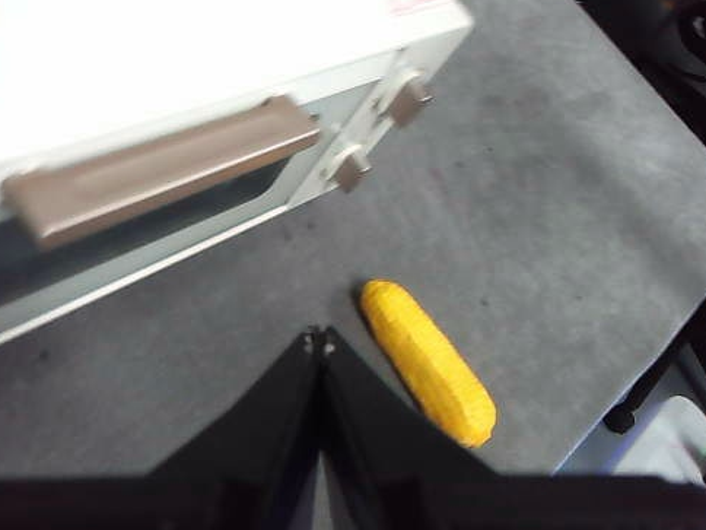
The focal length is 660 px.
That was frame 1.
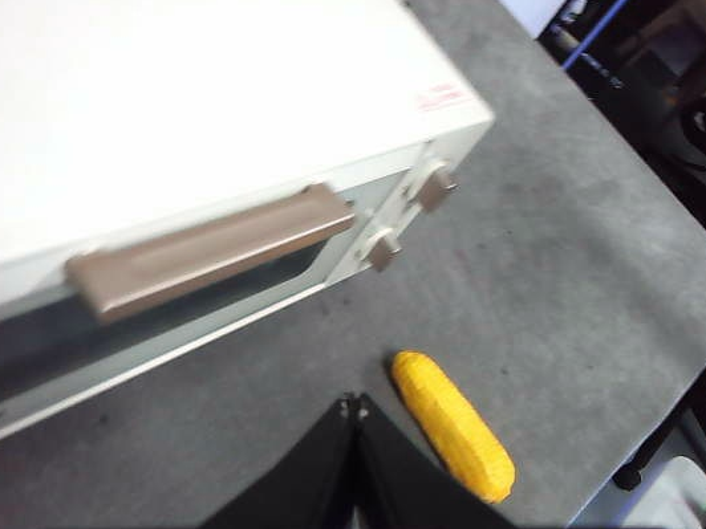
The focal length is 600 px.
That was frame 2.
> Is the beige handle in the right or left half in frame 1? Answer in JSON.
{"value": "left"}
